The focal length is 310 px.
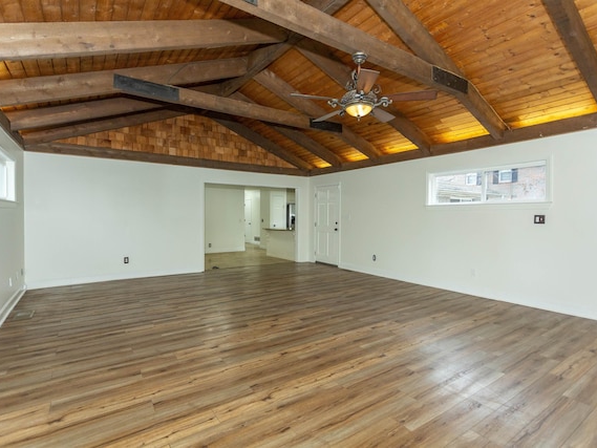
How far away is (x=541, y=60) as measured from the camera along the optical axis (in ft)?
11.5

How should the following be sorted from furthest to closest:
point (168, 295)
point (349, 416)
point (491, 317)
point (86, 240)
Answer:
point (86, 240)
point (168, 295)
point (491, 317)
point (349, 416)

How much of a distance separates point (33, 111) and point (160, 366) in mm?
4436

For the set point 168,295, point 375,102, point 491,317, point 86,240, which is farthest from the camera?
point 86,240

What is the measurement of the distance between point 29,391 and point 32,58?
281 centimetres

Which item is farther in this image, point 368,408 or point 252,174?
point 252,174

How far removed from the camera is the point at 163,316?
4001 mm

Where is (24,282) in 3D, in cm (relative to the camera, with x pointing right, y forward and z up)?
(-460, 532, -99)

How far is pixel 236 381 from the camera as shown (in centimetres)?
244

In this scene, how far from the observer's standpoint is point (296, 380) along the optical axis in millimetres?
2446

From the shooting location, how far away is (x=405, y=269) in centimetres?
619

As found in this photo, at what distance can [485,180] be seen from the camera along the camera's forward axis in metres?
5.06

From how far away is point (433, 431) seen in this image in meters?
1.87

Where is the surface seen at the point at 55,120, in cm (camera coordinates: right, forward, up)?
(-368, 478, 157)

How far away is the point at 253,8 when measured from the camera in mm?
2364

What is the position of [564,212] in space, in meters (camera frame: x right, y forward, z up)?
(3.60, 4.13, 0.16)

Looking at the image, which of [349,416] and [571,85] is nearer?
[349,416]

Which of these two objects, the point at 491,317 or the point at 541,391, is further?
the point at 491,317

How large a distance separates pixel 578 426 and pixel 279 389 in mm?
1934

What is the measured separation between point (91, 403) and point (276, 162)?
6.67 meters

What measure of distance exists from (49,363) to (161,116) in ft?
16.7

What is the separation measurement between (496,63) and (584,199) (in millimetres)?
2100

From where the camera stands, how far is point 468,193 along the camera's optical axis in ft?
17.5
